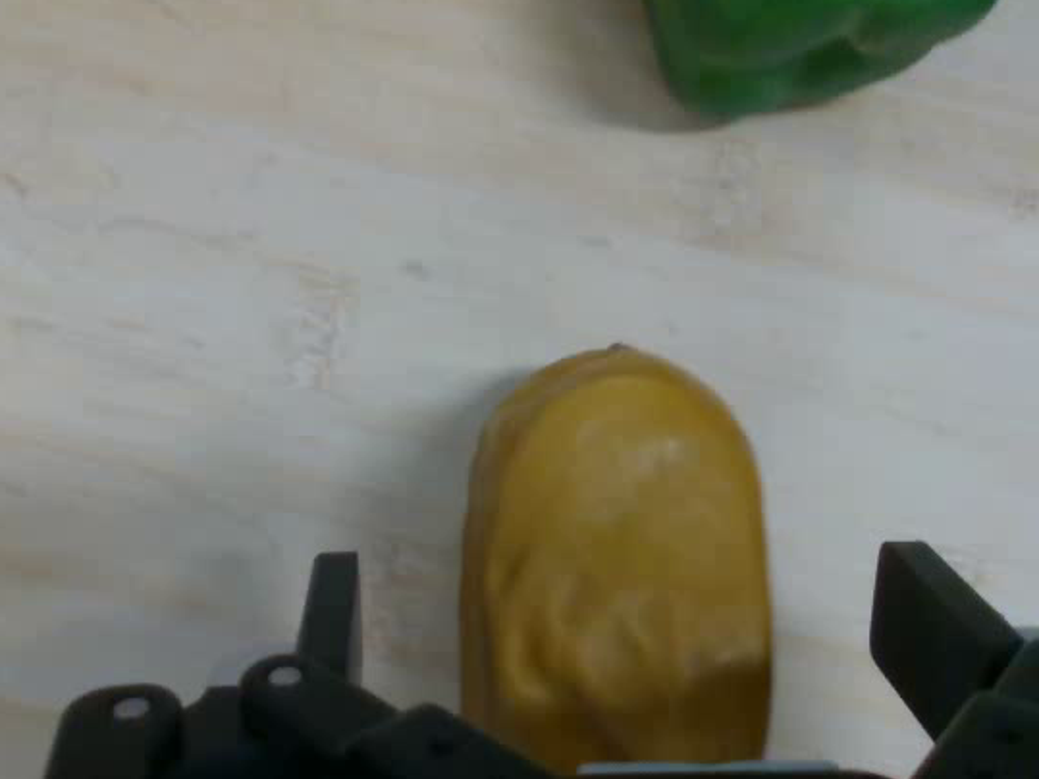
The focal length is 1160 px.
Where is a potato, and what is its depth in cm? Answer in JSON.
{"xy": [619, 564], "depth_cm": 18.9}
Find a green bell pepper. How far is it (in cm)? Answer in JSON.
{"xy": [806, 37], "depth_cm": 20.1}
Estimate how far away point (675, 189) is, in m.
0.243
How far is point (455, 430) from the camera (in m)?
0.235
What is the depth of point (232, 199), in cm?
23.9
